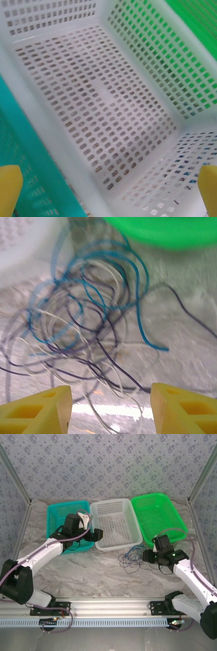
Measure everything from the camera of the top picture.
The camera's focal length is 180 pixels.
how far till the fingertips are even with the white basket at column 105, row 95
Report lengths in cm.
It's 20.5 centimeters.
